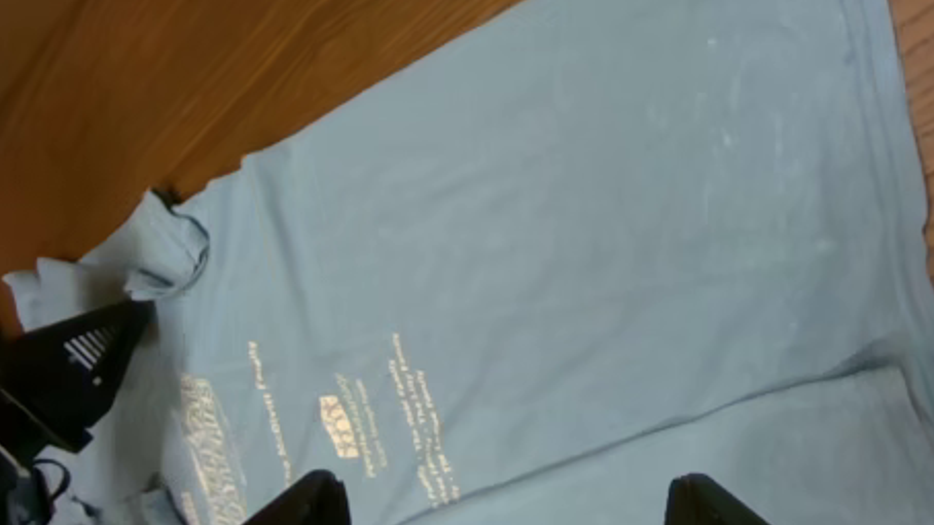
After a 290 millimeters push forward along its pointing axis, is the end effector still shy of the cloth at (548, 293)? Nope
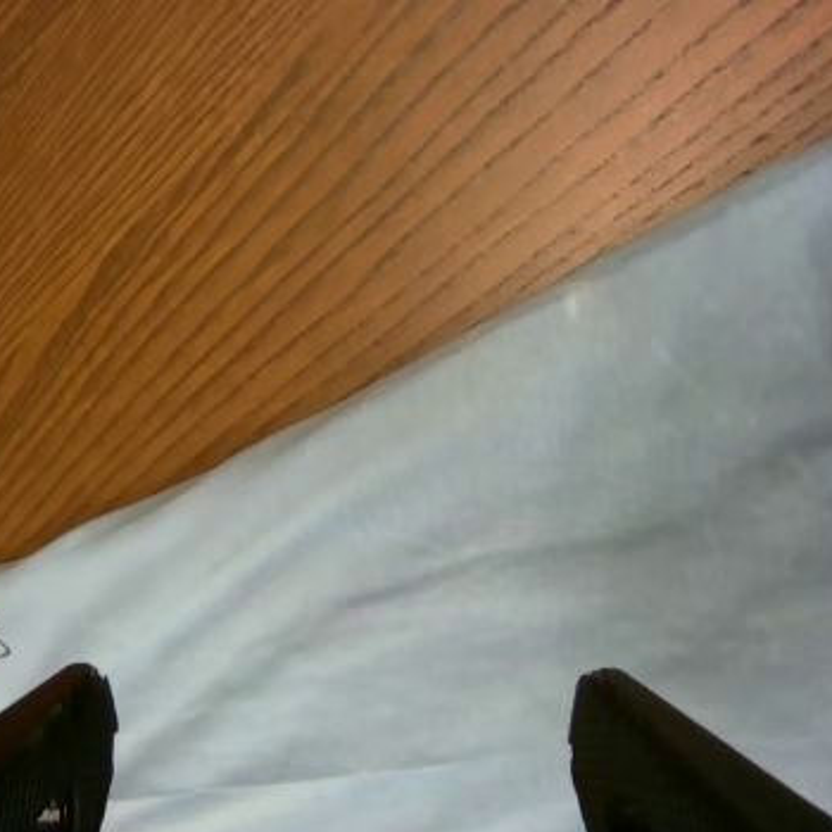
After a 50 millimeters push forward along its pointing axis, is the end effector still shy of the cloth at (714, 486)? Yep
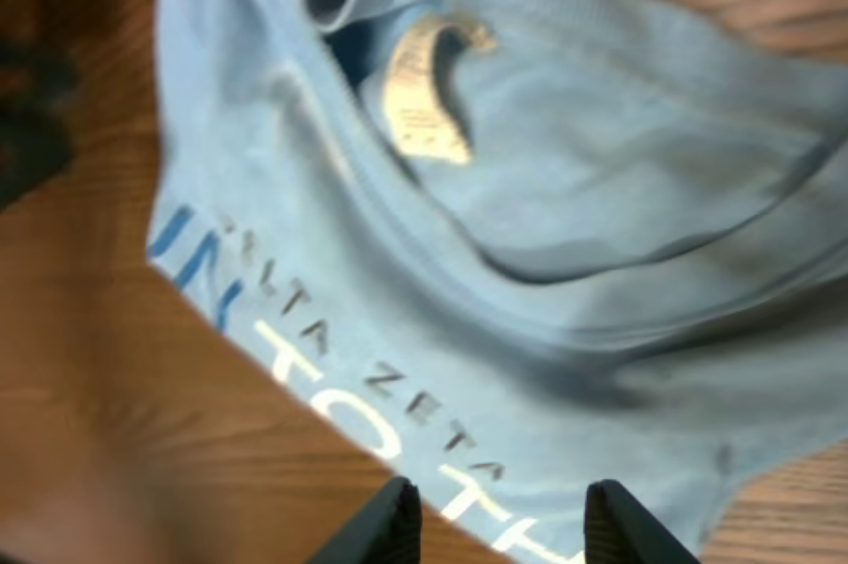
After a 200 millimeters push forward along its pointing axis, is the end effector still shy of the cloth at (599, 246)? Nope
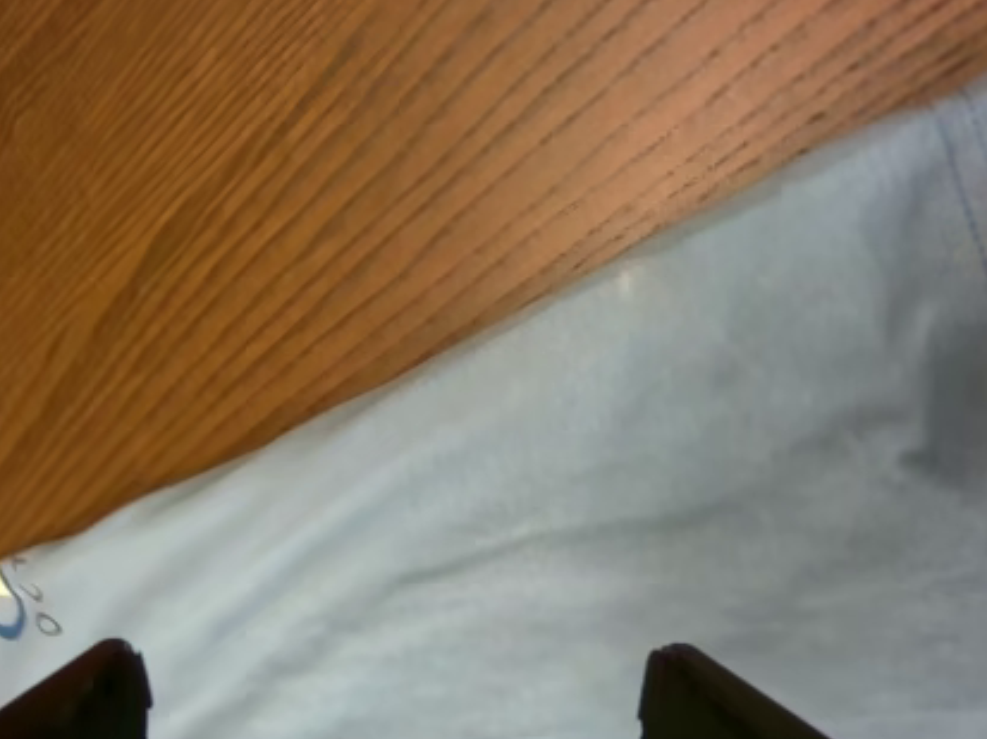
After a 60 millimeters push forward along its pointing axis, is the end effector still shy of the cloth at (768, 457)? Yep
